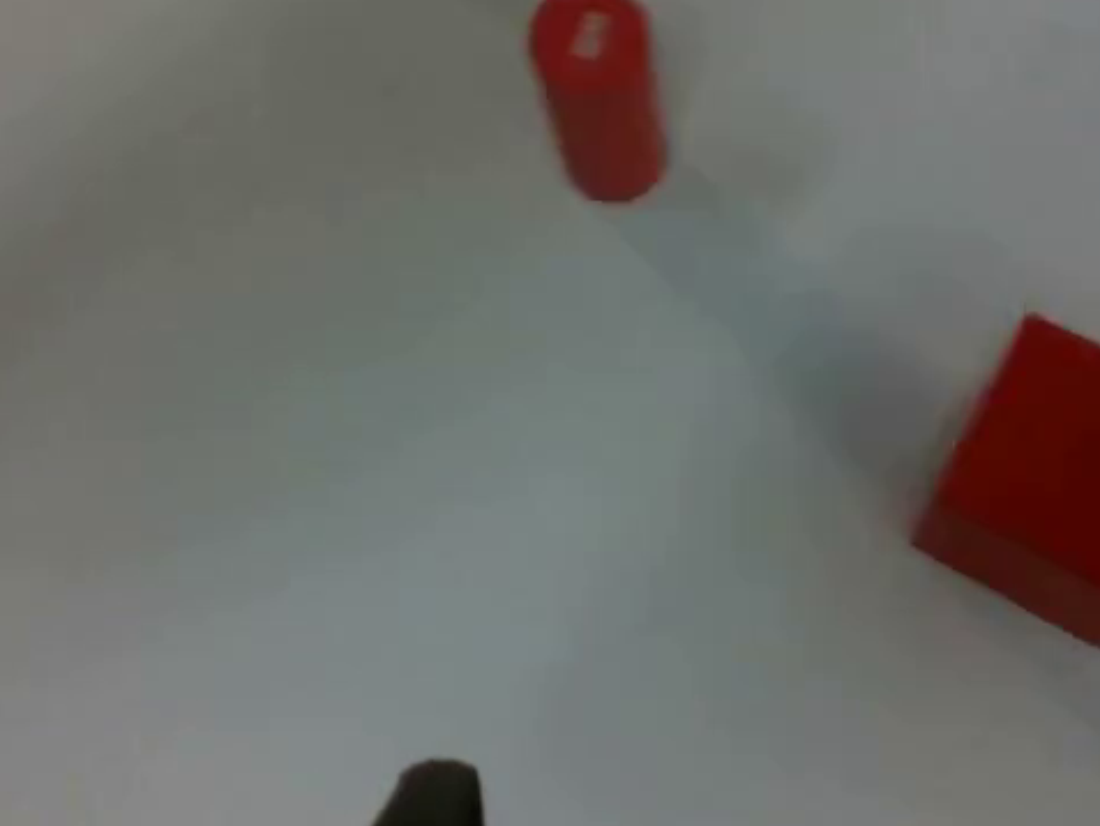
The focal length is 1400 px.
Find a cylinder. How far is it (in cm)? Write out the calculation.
Position in the image: (598, 88)
Edge pixels: (542, 100), (656, 84)
Span in pixels = sqrt((656 - 542)^2 + (100 - 84)^2) = 115 px
Actual span ≈ 2.8 cm
Depth = focal length * actual span / span in pixels = 1400 * 2.8 / 115 = 34.1 cm
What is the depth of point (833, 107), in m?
0.390
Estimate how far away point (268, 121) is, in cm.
40.6
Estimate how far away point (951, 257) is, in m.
0.373
